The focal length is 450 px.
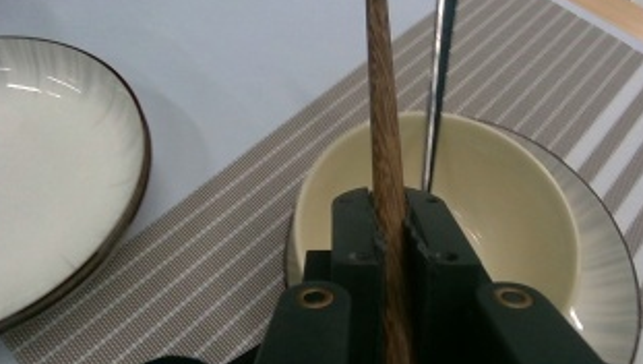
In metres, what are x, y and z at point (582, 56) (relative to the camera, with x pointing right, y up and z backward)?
(0.206, 0.099, -0.347)

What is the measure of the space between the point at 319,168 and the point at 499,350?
0.145 metres

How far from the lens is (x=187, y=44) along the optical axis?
1.107 ft

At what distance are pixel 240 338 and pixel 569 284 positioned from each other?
0.158 metres

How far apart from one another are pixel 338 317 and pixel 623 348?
207 millimetres

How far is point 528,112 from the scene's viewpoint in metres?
0.315

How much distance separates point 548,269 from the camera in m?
0.191

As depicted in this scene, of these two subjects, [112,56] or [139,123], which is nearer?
[139,123]

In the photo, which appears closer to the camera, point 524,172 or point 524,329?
point 524,329

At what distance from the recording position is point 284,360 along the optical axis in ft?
0.192

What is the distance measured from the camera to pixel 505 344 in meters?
0.060

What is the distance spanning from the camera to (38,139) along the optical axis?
10.81 inches

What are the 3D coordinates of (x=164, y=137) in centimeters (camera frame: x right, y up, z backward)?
(-10.0, 2.8, -29.4)

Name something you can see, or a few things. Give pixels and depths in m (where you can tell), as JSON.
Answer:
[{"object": "wooden chopstick", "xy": [385, 108]}, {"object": "metal spoon", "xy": [439, 67]}, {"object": "cream bowl", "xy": [515, 201], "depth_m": 0.214}, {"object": "striped placemat", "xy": [216, 253], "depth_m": 0.254}]

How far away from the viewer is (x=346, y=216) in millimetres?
97

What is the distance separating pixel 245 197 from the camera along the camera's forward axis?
27.3cm

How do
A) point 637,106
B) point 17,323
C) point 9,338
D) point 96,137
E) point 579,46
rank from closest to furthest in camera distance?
point 17,323
point 9,338
point 96,137
point 637,106
point 579,46
